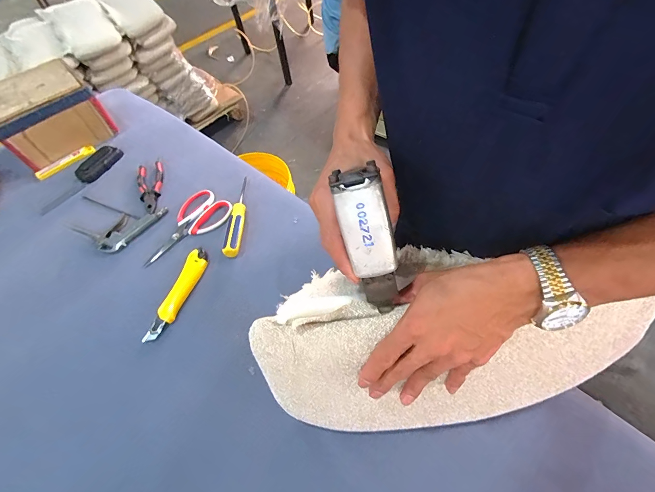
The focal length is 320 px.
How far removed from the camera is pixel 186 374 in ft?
1.561

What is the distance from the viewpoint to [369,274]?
0.909ft

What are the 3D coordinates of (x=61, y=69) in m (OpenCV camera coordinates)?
(-0.632, -0.419, 0.764)

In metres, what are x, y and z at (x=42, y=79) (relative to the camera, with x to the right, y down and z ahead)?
(-0.662, -0.387, 0.746)

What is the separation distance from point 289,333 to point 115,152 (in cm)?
72.5

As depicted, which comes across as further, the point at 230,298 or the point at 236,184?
the point at 236,184

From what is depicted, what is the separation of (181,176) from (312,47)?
2.148 m

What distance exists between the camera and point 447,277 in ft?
0.904

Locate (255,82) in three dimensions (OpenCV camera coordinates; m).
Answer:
(-0.495, -1.127, 2.222)

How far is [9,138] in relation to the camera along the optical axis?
0.682 meters

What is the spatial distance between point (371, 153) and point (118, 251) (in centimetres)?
54.9

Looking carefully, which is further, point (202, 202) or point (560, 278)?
point (202, 202)

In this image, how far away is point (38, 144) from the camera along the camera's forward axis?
727 millimetres

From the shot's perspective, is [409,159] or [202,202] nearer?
[409,159]

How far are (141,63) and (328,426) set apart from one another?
1.816m

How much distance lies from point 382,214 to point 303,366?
0.176 meters

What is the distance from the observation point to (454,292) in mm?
264

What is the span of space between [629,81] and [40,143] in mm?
993

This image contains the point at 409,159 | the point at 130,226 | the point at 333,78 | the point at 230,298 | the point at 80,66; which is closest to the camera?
the point at 409,159

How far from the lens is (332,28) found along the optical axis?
1605 mm

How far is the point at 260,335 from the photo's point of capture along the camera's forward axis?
1.043 ft

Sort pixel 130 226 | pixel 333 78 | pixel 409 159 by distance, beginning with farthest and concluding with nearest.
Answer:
pixel 333 78
pixel 130 226
pixel 409 159

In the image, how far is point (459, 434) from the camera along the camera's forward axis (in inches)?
16.12
